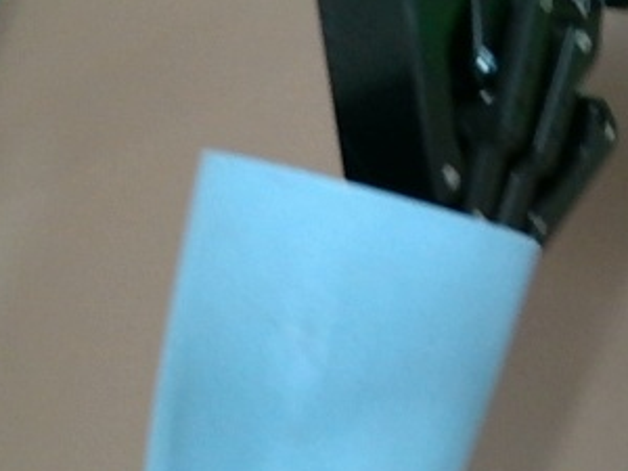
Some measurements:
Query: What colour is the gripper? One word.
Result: Black
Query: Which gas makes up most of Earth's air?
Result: Nitrogen
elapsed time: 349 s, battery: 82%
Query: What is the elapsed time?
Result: The elapsed time is 349 seconds.
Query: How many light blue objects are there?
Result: There is one light blue object.
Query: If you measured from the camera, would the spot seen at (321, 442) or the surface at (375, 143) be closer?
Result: the spot seen at (321, 442)
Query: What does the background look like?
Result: It is a plain, blurry brownish surface.
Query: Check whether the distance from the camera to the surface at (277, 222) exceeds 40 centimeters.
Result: nope
